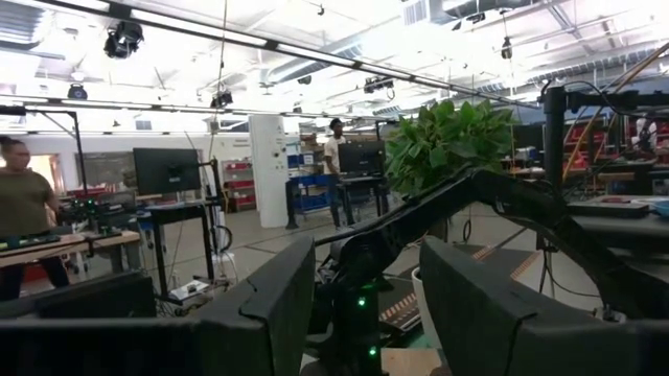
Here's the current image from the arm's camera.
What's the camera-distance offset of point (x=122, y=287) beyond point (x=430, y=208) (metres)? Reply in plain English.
The distance from the camera to point (x=122, y=287) exceeds that to point (x=430, y=208) by 1.99 m.

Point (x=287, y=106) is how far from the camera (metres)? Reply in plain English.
Relative to the camera, point (x=287, y=106) sits at a depth of 6.35 m.

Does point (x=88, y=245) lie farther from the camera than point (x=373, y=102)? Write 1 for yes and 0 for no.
0

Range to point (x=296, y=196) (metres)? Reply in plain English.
From the viewpoint of this photo, point (x=296, y=196) is 6.72 m away.

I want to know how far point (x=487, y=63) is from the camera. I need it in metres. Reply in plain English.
The range from the camera to point (x=487, y=63) is 5.66 m.

